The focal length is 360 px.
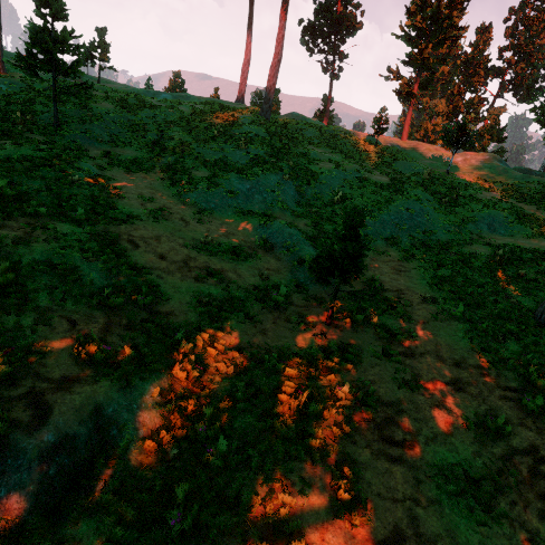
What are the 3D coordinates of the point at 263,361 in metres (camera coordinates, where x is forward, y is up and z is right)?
(8.79, -2.14, -0.19)

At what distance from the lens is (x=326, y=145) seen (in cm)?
3073

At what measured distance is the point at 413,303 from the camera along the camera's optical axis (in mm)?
12509

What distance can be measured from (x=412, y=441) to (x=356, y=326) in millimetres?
3925

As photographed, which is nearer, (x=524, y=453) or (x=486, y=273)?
(x=524, y=453)

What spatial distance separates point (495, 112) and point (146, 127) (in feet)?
151

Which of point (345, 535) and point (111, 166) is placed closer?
point (345, 535)

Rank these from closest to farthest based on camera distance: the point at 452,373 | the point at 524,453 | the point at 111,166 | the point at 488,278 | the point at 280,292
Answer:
the point at 524,453, the point at 452,373, the point at 280,292, the point at 488,278, the point at 111,166

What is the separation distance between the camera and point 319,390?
813 centimetres

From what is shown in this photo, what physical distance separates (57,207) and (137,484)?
32.9 feet

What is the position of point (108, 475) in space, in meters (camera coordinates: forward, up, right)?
(5.85, -3.10, -2.48)

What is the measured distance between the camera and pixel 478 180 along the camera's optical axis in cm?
3145

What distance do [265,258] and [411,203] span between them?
34.4 feet

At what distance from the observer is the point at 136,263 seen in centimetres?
1104

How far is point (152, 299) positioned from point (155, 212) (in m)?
6.02

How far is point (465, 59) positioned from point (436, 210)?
162 feet

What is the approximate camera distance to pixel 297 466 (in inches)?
250

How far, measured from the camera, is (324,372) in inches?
342

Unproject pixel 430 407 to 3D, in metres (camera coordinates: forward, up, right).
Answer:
(8.21, -3.16, 3.75)

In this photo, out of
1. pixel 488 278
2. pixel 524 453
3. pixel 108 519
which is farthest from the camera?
pixel 488 278

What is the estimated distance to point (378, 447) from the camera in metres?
7.02

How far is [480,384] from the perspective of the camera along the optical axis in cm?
913

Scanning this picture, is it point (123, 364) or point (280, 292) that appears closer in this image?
point (123, 364)
